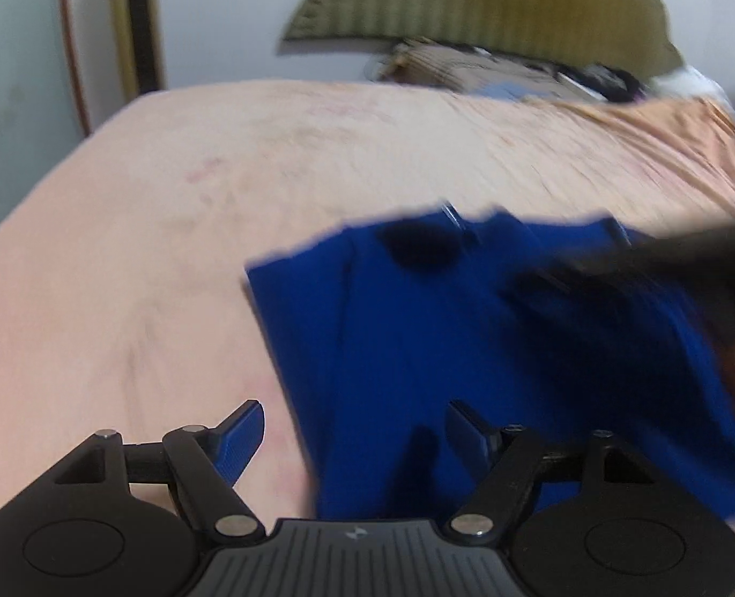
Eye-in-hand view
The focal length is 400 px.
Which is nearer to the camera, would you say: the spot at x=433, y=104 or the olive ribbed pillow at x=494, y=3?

The spot at x=433, y=104.

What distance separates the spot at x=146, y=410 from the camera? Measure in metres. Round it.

0.18 metres.

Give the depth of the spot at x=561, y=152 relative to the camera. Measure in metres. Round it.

0.48 metres.

